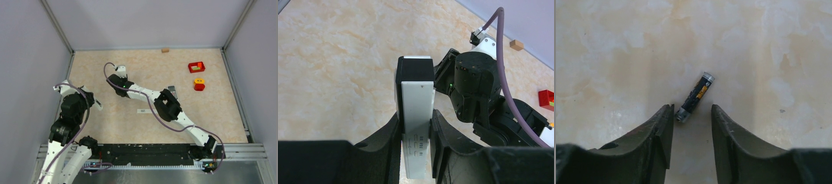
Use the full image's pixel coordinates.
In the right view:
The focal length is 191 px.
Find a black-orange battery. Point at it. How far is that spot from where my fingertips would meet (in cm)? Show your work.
Where the fingertips would meet: at (691, 108), depth ≈ 14.9 cm
Black-orange battery: at (696, 94), depth ≈ 14.9 cm
Ahead = object depth - fingertip depth = 14.9 - 14.9 = 0.0 cm
Right of the fingertips ≈ 0.4 cm
Down from the fingertips ≈ -1.1 cm
Total distance = √(ahead² + right² + down²) = √(0.0² + 0.4² + (-1.1)²) = 1.2 cm
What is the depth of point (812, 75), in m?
0.154
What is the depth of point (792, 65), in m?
0.155
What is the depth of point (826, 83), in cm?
15.3
